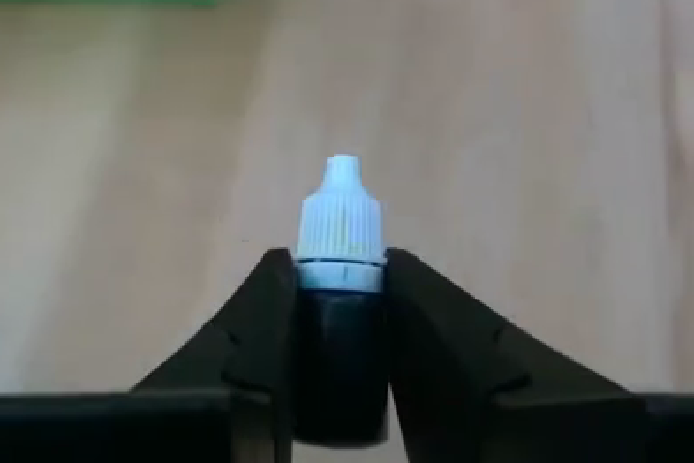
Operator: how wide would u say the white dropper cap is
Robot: 0.5 inches
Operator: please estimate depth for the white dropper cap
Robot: 3.9 inches
